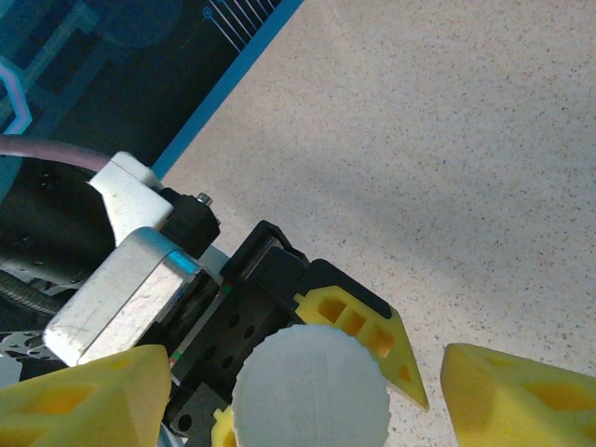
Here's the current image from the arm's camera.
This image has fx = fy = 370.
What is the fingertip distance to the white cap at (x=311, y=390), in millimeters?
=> 7 millimeters
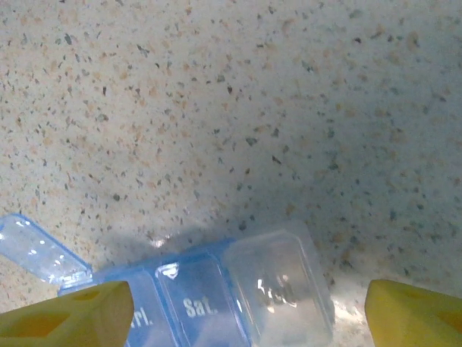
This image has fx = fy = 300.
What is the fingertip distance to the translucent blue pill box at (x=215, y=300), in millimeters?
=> 23 millimeters
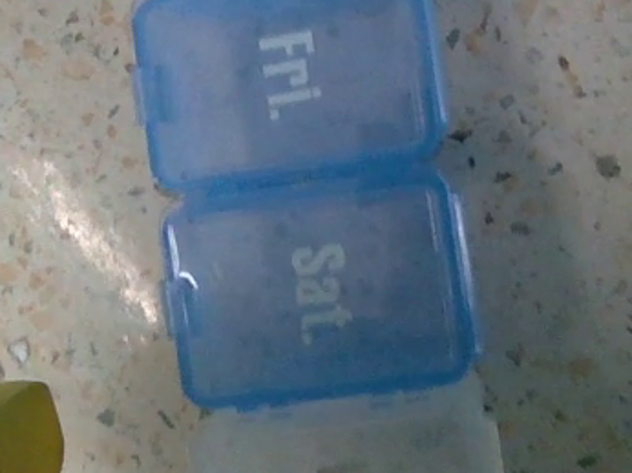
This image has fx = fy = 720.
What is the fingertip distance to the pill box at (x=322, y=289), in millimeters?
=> 19 millimeters
